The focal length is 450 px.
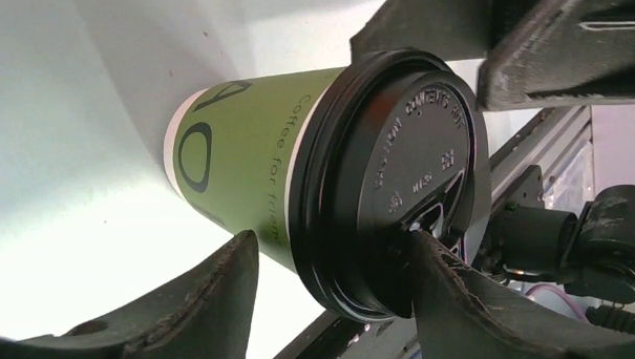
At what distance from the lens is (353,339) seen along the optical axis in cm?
30.3

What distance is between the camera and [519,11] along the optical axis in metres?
0.206

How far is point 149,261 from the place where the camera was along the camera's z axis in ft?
0.670

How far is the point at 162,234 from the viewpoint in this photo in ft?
0.680

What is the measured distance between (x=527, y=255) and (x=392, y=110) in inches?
13.01

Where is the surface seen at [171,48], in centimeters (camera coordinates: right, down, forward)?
(-6.5, -5.8, 20.5)

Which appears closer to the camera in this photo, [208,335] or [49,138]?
[208,335]

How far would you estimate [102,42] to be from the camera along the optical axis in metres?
0.185

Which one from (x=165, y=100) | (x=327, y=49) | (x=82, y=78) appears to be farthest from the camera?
(x=327, y=49)

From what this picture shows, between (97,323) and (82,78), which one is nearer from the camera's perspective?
(97,323)

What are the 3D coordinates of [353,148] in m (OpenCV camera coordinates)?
(0.010, -0.008, 0.121)

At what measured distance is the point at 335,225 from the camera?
0.122 metres

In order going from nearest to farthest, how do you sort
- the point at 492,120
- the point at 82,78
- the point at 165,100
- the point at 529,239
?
1. the point at 82,78
2. the point at 165,100
3. the point at 529,239
4. the point at 492,120

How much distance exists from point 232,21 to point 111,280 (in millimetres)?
133

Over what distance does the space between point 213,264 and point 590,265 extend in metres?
0.337

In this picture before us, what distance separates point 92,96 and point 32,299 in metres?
0.082

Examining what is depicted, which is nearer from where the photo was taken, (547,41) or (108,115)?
(547,41)

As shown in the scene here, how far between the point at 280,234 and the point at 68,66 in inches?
4.47

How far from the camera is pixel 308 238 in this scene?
0.402ft

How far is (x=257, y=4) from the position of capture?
23.4 centimetres

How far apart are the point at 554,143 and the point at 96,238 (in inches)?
20.35

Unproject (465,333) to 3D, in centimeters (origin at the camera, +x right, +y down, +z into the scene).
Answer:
(2.7, 2.8, 8.1)

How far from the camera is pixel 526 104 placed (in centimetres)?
12.6
